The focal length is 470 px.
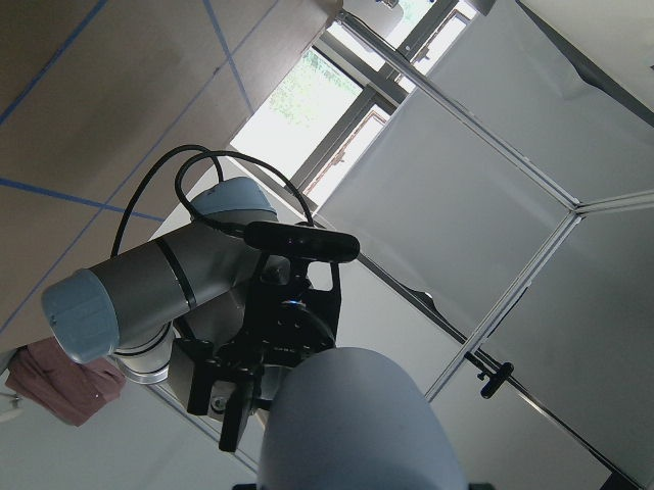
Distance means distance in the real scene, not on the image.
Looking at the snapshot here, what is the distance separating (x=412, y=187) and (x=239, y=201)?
2104mm

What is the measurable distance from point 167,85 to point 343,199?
1.751m

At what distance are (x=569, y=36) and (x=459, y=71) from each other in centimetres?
66.4

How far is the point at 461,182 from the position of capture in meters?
2.552

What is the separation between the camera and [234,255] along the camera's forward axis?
47.5cm

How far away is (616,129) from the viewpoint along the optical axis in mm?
2703

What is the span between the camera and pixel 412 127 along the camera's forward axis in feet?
8.343

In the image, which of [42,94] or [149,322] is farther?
[42,94]

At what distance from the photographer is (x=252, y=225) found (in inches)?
13.78

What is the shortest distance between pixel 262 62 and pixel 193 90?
257 millimetres

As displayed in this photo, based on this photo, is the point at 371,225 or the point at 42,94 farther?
the point at 371,225

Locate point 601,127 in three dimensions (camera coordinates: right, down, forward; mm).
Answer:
(1567, -686, 2702)

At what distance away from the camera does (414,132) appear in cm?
254.3

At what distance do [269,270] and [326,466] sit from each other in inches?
10.27

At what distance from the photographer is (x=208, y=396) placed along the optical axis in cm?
26.4

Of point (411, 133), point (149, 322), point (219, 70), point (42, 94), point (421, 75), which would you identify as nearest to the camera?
point (149, 322)

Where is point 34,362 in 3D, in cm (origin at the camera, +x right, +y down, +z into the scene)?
(-124.4, 49.4, 201.0)

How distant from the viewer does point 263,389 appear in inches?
10.75

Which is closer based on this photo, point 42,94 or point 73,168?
point 42,94

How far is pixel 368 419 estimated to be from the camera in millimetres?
151

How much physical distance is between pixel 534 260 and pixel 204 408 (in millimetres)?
1264

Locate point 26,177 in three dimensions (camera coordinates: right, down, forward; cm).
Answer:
(-43.0, -10.0, 67.7)

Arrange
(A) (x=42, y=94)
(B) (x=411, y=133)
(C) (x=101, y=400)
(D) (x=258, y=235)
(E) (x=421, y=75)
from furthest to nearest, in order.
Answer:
(B) (x=411, y=133)
(C) (x=101, y=400)
(E) (x=421, y=75)
(A) (x=42, y=94)
(D) (x=258, y=235)
